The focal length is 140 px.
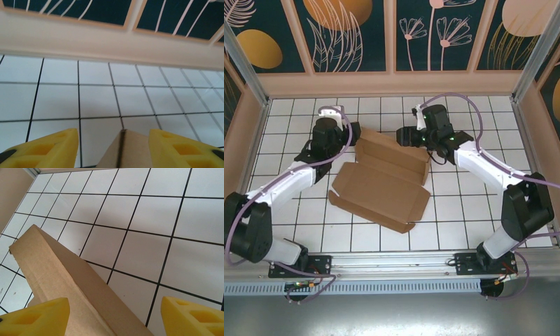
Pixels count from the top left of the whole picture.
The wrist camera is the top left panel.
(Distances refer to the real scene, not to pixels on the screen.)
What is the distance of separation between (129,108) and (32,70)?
0.914 feet

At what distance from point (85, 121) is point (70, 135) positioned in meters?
0.243

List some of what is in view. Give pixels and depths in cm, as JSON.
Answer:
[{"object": "paper box", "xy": [130, 151], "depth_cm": 14.3}]

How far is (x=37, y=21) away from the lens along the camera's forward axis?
36.3 centimetres

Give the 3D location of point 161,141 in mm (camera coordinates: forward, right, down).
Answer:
(74, 27, 30)

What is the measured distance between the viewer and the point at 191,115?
404mm

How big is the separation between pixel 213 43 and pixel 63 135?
65.1 centimetres

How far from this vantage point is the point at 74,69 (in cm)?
40.6

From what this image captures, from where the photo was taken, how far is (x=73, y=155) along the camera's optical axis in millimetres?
83

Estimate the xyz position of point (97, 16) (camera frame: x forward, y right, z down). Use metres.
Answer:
(0.382, -0.037, -0.190)

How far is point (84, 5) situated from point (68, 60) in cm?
16.0

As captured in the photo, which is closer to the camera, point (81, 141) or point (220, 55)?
point (81, 141)

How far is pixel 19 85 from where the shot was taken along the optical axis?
33.1 cm

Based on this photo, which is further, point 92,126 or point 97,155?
point 92,126

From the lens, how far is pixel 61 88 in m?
0.354

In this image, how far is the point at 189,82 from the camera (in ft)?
1.660

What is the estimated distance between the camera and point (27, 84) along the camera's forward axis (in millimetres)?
338

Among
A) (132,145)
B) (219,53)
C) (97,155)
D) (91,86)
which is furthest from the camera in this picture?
(219,53)
